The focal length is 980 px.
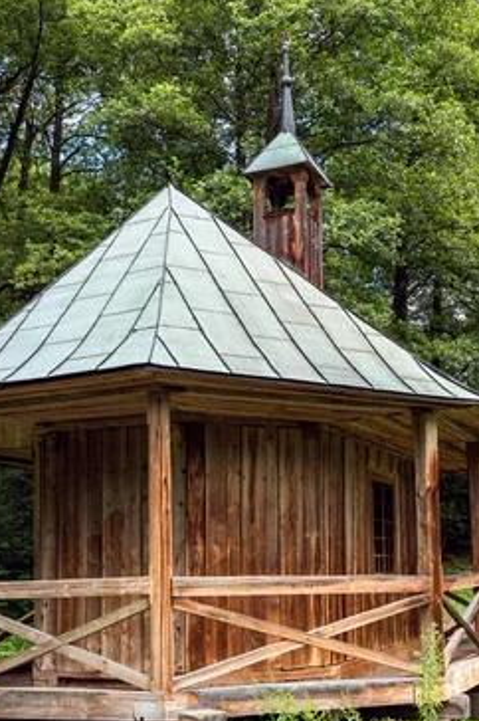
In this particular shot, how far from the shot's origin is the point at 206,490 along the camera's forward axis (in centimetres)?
870

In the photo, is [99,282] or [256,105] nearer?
[99,282]

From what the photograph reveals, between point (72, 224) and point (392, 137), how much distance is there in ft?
19.8

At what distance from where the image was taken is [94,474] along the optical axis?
8900 mm

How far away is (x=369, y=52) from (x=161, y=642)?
14.4 meters

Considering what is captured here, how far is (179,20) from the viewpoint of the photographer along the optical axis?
18402 millimetres

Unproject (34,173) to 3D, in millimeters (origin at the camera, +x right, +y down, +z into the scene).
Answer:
(-4914, -4468, 23638)

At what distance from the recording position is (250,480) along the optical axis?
900 cm

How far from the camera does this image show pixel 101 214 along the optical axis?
19282 millimetres

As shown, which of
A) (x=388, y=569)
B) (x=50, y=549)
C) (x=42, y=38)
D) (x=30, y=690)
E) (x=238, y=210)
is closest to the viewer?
(x=30, y=690)

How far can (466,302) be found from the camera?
20.8 meters

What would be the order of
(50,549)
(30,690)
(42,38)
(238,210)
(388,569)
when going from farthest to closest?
(42,38) → (238,210) → (388,569) → (50,549) → (30,690)

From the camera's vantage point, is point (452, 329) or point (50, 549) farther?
point (452, 329)

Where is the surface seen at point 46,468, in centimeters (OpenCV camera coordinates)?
(-182, 102, 914)

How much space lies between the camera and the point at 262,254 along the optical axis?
10.2 meters

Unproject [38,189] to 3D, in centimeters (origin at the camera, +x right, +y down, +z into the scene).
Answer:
(-448, -380, 2195)

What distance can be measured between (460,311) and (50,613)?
1584cm

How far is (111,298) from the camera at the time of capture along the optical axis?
8.61 metres

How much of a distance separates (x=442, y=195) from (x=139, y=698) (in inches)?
503

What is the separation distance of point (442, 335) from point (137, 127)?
7.82 metres

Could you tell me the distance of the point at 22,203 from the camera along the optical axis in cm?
1974

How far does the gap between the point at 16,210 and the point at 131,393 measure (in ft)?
42.1

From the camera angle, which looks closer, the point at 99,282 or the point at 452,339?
the point at 99,282
